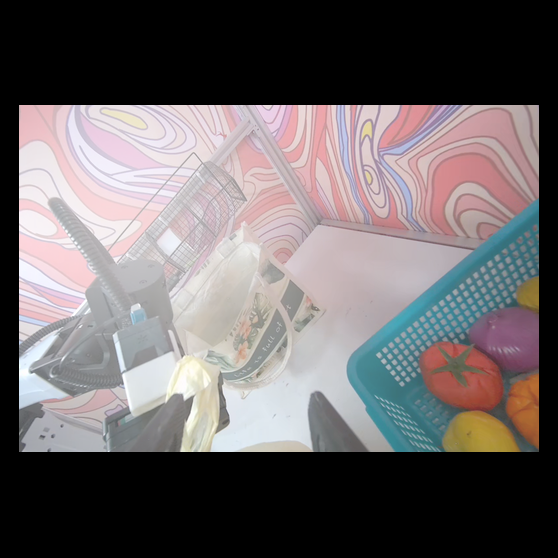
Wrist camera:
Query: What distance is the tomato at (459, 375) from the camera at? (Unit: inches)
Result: 10.4 in
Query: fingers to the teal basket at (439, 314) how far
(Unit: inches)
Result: 13.5 in
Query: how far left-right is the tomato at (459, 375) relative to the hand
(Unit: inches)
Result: Right 10.1 in
